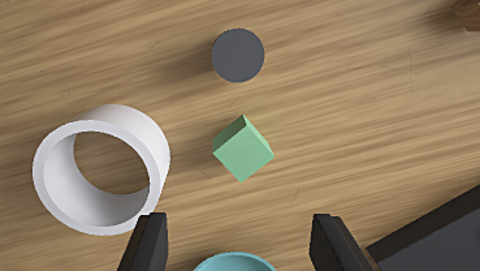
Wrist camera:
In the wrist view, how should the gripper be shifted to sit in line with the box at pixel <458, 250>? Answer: 20.1cm right / 9.7cm down
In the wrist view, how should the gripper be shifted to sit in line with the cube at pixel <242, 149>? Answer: 0.9cm right / 0.2cm up
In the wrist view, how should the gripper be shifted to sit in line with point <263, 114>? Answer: 2.8cm right / 2.0cm up
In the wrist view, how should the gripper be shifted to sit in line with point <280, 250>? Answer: 5.1cm right / 11.6cm down
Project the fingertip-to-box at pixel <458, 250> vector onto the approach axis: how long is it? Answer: 10.7cm
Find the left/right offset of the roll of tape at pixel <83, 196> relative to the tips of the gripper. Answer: 12.1cm left
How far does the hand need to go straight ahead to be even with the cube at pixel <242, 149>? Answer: 9.5cm
